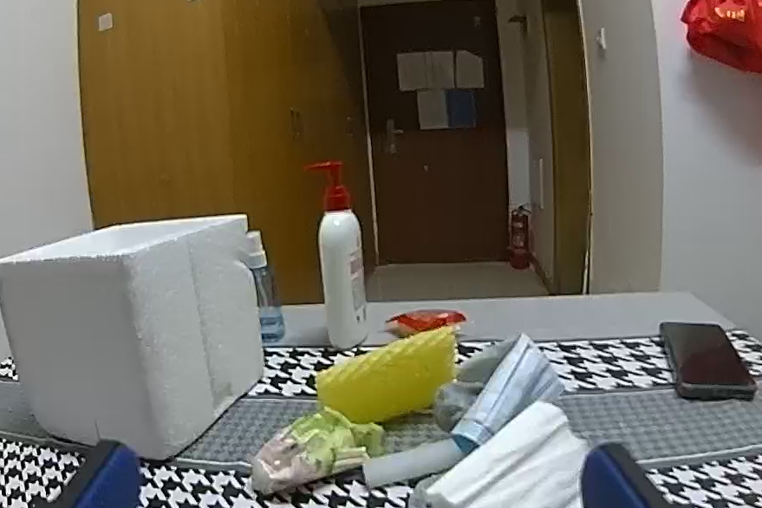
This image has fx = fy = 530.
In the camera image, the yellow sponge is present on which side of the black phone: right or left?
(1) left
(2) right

(1) left

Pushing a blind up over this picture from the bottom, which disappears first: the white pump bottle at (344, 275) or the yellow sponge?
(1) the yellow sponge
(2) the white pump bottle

(1) the yellow sponge

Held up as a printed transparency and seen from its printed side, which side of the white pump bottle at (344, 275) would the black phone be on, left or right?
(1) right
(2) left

(1) right

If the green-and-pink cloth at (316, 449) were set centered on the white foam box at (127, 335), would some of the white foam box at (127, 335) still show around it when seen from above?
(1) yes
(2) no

(1) yes

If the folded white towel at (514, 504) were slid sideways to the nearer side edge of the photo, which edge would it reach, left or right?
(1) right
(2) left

(1) right

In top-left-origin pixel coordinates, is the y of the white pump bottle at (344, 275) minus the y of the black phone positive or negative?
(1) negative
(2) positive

(1) negative

